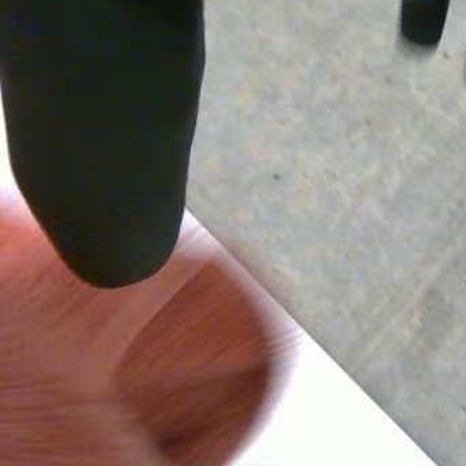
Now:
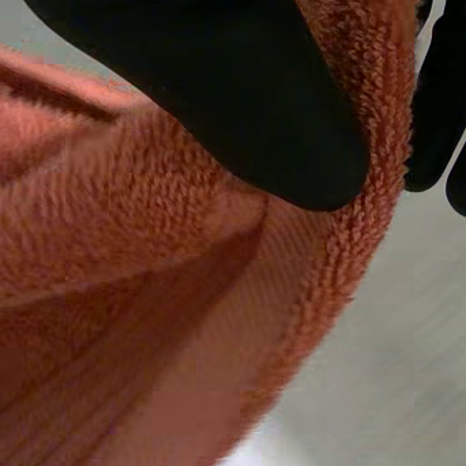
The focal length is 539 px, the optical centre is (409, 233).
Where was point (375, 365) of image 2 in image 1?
out of view
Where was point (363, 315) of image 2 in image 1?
out of view
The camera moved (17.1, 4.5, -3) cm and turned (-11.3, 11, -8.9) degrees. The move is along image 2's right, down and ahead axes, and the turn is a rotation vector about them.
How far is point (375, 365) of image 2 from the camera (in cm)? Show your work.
Match in image 1: out of view, so can't triangulate
Estimated depth: about 52.7 cm
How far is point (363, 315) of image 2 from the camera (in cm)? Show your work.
Match in image 1: out of view, so can't triangulate
Estimated depth: about 52.8 cm
